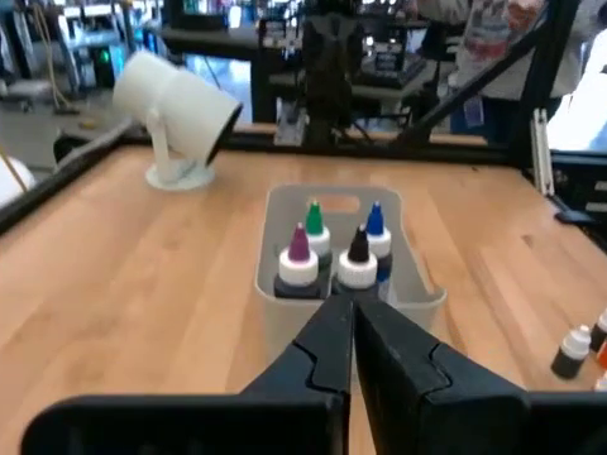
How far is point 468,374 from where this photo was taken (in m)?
0.062

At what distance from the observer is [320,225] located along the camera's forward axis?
0.317 meters

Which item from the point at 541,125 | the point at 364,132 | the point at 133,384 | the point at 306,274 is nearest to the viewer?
the point at 306,274

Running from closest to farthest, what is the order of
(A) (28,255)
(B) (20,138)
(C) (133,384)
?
(C) (133,384) < (A) (28,255) < (B) (20,138)

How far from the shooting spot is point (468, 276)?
1.478 feet

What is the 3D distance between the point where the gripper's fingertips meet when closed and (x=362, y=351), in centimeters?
1.7

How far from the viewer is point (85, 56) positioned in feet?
13.826

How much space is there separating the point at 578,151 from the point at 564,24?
0.870ft

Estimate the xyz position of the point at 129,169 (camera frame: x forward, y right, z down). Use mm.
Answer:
(671, -283, -94)

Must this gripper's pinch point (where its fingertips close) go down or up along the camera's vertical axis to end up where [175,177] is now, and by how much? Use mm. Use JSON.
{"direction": "up", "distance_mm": 94}

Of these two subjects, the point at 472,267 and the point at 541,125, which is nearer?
the point at 472,267

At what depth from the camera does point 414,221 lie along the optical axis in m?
0.556

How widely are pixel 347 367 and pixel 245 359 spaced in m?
0.292

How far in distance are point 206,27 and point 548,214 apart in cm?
107.4

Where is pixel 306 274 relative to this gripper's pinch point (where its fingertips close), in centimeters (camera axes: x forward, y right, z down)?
(17.6, -0.9, 1.3)

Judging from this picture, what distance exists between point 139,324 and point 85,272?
0.112 meters

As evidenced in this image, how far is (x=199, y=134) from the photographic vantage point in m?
0.560

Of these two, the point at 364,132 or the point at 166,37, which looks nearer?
the point at 364,132

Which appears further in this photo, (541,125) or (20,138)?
(20,138)

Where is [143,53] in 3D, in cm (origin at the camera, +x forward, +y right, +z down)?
(55.3, -21.5, -23.3)

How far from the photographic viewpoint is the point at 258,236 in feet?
1.660

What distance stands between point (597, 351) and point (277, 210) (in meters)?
0.324

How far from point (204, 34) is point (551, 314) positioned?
1.152 m

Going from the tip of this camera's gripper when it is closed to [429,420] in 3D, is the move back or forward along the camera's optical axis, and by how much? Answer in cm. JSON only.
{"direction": "back", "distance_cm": 5.2}

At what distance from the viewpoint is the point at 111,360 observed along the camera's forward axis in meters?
0.334

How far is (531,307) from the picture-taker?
406mm

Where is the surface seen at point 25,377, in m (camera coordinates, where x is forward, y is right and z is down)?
(0.317, -0.216, 0.117)
